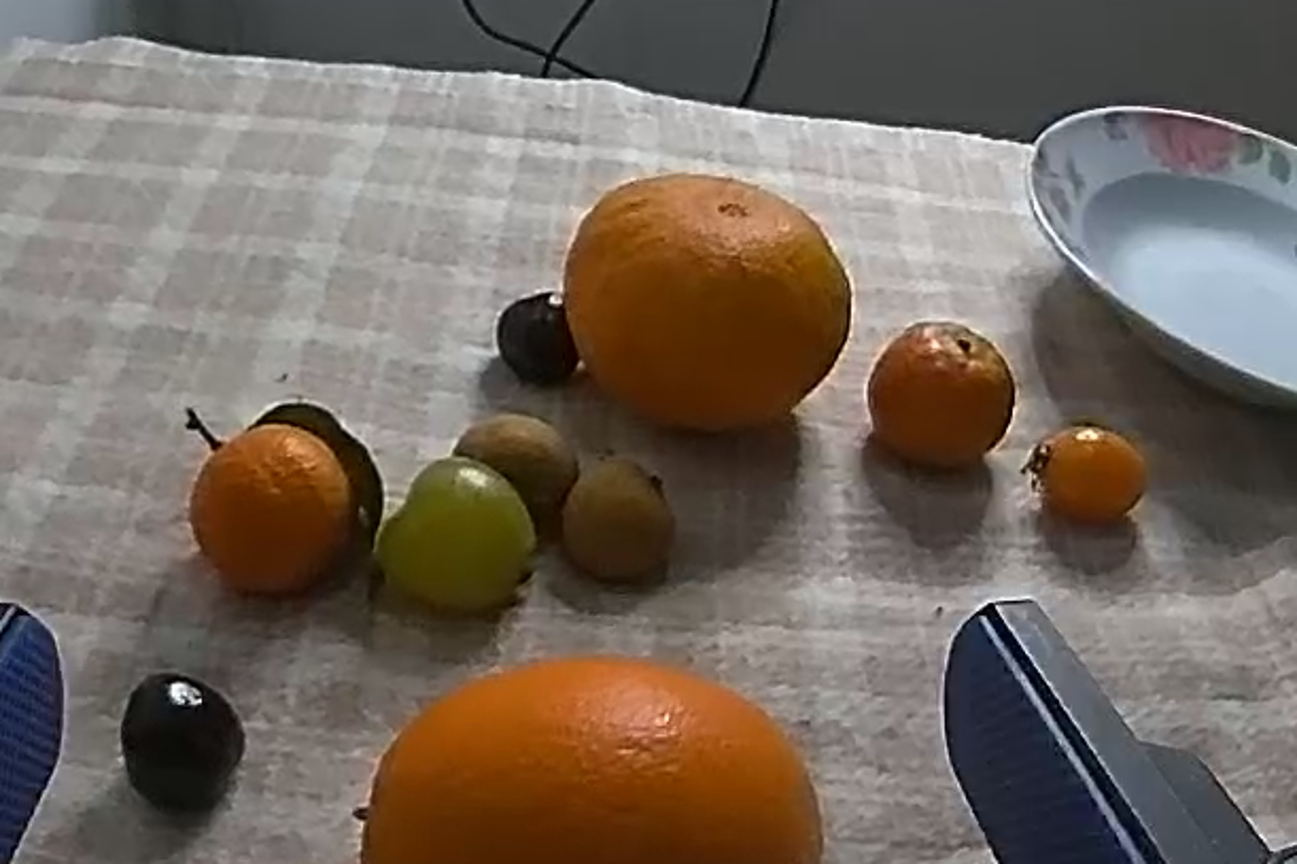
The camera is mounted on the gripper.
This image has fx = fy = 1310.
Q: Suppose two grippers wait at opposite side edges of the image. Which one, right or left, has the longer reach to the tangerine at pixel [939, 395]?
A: Left
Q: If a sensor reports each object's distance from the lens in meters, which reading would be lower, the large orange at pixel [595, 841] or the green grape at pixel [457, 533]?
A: The large orange
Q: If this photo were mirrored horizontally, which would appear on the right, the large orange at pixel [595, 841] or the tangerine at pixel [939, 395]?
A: The large orange
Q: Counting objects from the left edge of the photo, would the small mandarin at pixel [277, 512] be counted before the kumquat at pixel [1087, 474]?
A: Yes
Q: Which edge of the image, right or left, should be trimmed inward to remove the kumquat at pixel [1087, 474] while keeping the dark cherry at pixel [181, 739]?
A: Right
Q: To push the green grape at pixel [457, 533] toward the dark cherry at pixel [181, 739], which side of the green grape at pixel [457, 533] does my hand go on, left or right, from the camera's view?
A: Right
